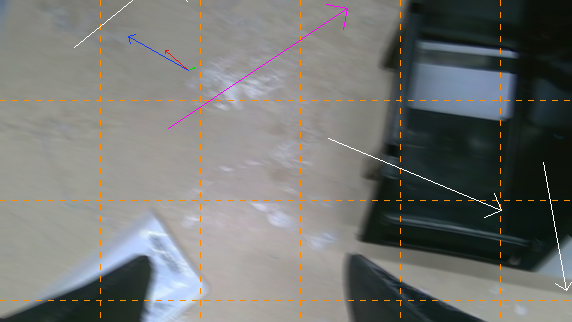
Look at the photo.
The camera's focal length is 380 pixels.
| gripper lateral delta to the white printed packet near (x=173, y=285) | 6.8 cm left. |
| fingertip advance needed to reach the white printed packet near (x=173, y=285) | 7.1 cm. |
